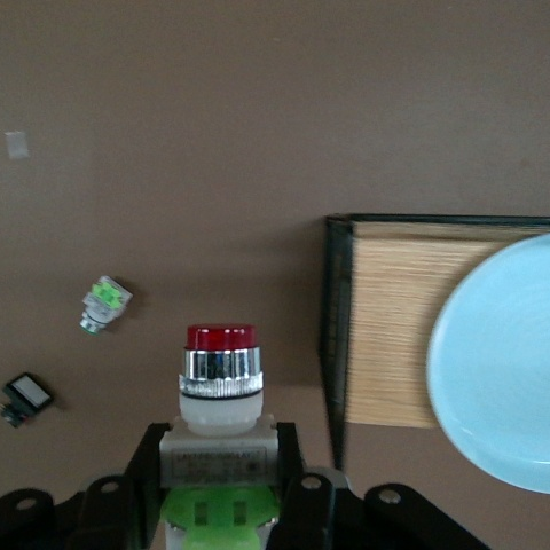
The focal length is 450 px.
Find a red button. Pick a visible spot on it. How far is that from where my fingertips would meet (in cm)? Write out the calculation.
Where the fingertips would meet: pixel (223, 447), depth ~ 16.4 cm
Red button: pixel (226, 337), depth ~ 15.0 cm
Ahead = object depth - fingertip depth = 15.0 - 16.4 = -1.4 cm
Right of the fingertips ~ 0.2 cm
Down from the fingertips ~ -4.3 cm
Distance = sqrt(ahead**2 + right**2 + down**2) = sqrt((-1.4)**2 + 0.2**2 + (-4.3)**2) = 4.5 cm
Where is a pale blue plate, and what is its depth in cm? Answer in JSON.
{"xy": [520, 352], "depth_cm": 31.0}
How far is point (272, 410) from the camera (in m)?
0.515
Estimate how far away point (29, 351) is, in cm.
54.1
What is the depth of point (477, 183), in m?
0.451
